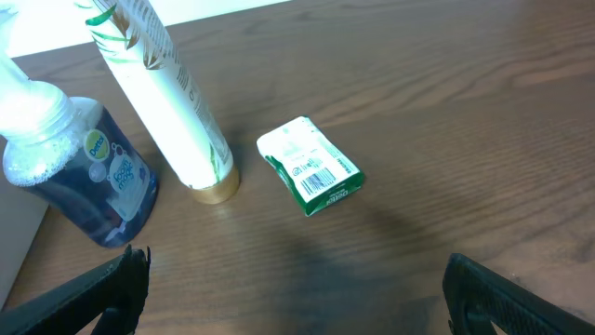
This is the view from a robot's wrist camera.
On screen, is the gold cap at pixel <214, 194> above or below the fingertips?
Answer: In the picture, the gold cap at pixel <214, 194> is above the fingertips.
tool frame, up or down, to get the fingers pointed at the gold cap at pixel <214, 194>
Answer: You'd move down.
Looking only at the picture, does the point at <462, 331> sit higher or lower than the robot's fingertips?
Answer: In the picture, the point at <462, 331> appears lower than the robot's fingertips.
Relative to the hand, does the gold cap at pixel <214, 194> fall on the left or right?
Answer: The gold cap at pixel <214, 194>? left.
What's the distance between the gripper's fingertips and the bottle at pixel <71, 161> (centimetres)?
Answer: That's about 18.3 cm.
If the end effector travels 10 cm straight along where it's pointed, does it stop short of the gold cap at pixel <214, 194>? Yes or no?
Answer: yes
